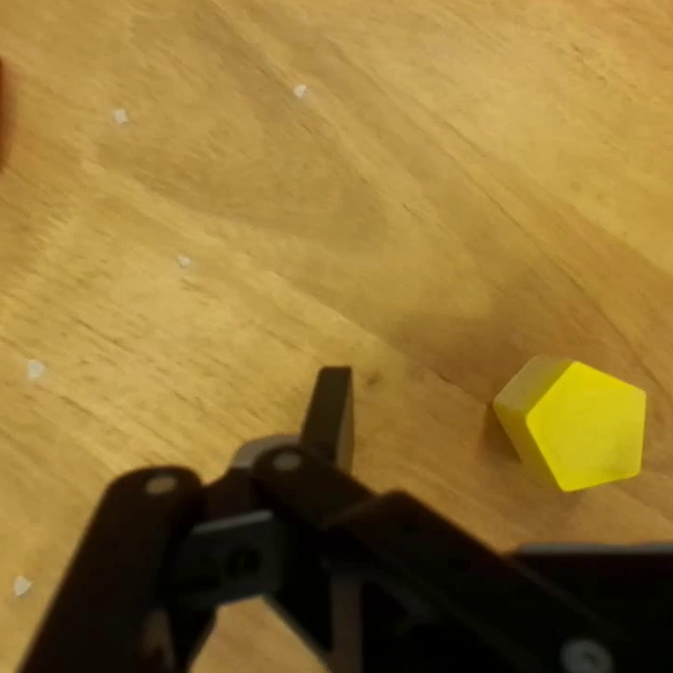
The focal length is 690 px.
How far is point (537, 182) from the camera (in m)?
0.256
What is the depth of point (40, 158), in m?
0.234
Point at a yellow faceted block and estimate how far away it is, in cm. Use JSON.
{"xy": [569, 409], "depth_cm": 20.9}
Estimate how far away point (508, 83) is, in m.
0.254
